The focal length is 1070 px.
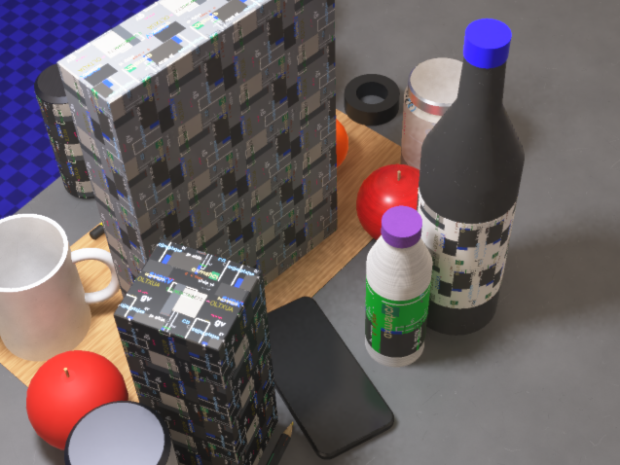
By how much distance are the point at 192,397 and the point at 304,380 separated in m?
0.165

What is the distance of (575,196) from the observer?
1.010 metres

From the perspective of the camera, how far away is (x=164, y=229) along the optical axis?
79.0 centimetres

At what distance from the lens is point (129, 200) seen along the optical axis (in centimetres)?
74.8

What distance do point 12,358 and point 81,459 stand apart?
0.212m

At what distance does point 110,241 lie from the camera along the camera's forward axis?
837 millimetres

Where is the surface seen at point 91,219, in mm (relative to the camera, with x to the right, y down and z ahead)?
(-206, -12, 1010)

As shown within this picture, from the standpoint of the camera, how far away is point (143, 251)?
2.592 feet

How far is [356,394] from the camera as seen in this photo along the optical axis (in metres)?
0.872

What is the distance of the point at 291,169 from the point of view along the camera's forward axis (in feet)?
2.865

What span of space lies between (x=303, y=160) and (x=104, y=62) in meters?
0.230

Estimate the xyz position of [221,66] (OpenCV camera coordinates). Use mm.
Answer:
(-60, -113, 732)

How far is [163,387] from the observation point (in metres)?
0.743

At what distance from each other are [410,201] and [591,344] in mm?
194

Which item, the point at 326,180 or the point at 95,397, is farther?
the point at 326,180

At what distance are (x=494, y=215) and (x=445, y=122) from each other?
0.273ft

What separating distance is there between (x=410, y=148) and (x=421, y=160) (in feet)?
0.626

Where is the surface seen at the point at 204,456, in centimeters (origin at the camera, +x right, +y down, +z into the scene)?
(-7.9, 16.8, 80.4)

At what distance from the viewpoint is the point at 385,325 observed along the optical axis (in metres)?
0.854
